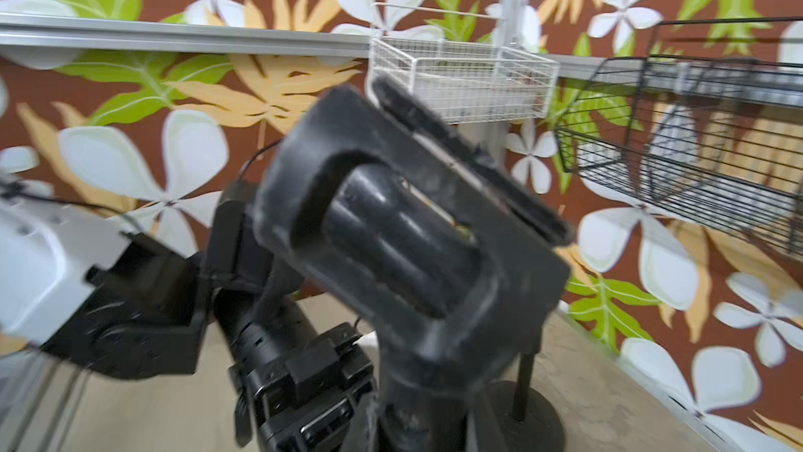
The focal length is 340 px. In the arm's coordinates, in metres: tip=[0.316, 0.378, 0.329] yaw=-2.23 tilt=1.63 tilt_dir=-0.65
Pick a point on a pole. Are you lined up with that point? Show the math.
Pole: at (418, 442)
Going straight down, the gripper lands at: (415, 413)
Error right in the picture ≈ 0.000 m
Error up in the picture ≈ -0.019 m
Picture right, in the arm's axes = (cos(yaw), sin(yaw)) = (cos(-2.23), sin(-2.23)) = (-0.612, -0.790)
Picture up, in the arm's axes = (-sin(yaw), cos(yaw)) = (0.790, -0.612)
Move = error right × picture right + error up × picture up = 0.000 × (-0.612, -0.790) + (-0.019) × (0.790, -0.612) = (-0.015, 0.012) m
Goal = tip + move = (0.316, 0.378) + (-0.015, 0.012) = (0.301, 0.390) m
Length of the move = √((-0.015)² + 0.012²) = 0.019 m
Lined up (within 0.02 m)? 0.019 < 0.02, so yes
